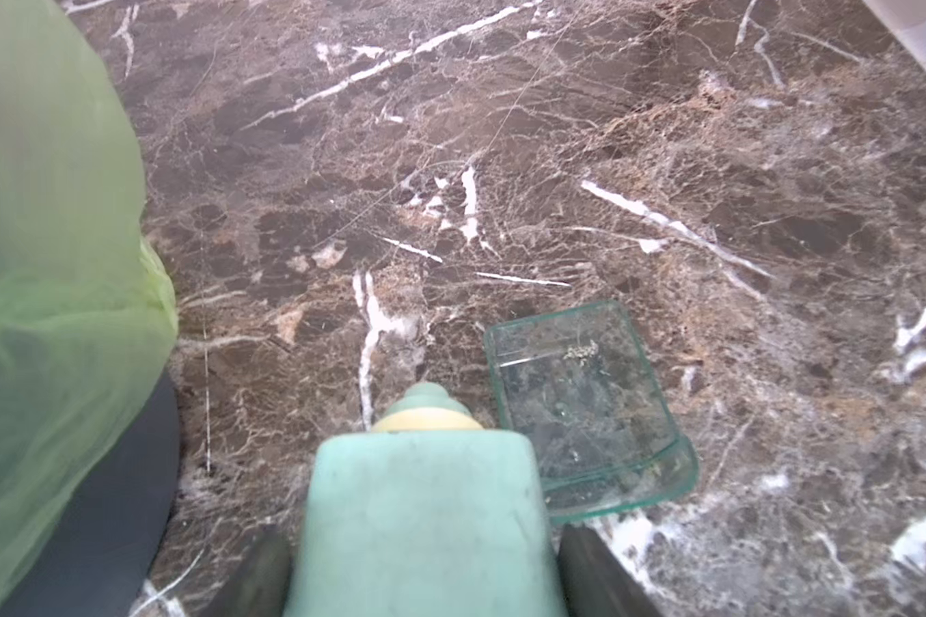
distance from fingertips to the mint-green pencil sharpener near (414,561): 2.4 cm.
